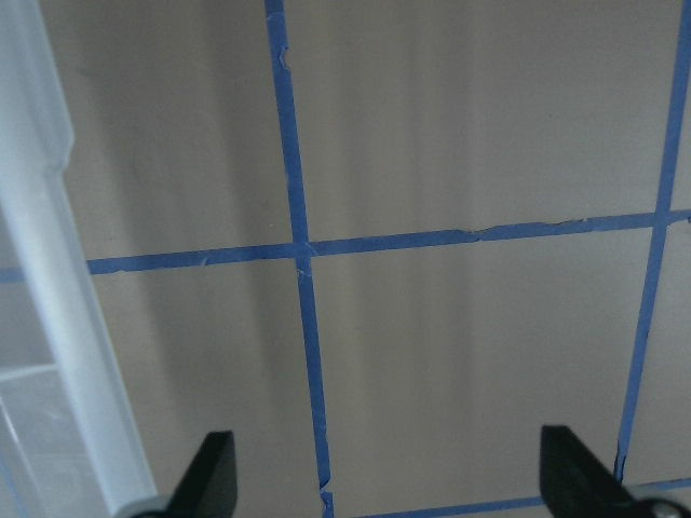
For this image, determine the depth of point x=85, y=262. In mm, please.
316

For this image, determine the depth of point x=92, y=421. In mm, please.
121

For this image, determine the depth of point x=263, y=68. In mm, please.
282

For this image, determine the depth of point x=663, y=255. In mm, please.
344

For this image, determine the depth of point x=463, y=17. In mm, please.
279

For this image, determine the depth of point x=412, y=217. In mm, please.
321

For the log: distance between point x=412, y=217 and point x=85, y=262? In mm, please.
209

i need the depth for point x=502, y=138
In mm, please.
306

